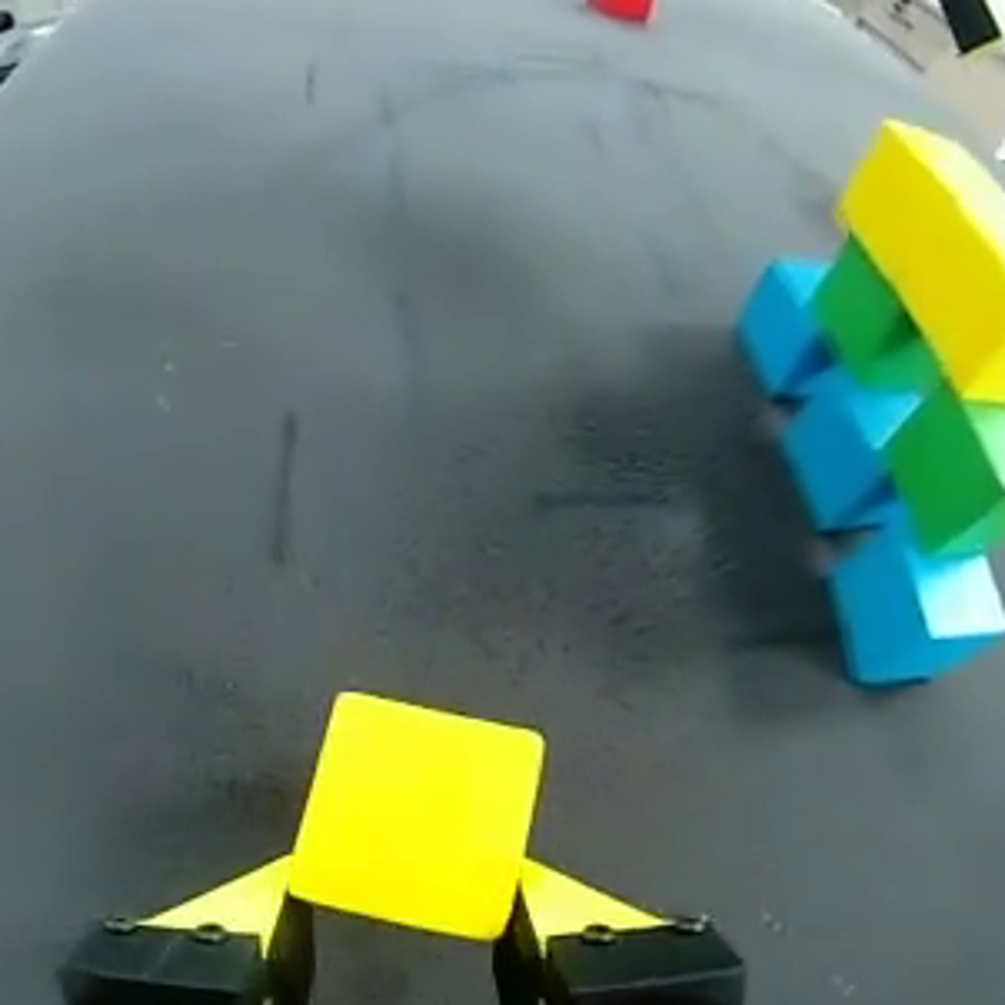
Turn this picture upside down. Is the yellow cube at x=417, y=820 then on the left or right of the blue cube at x=780, y=334?
right
An arrow drawn on the photo from the yellow cube at x=417, y=820 to the blue cube at x=780, y=334 points which way horizontally, left or right?
right
Would the blue cube at x=780, y=334 take up less of the picture if it were relocated to the yellow cube at x=417, y=820's position?
no
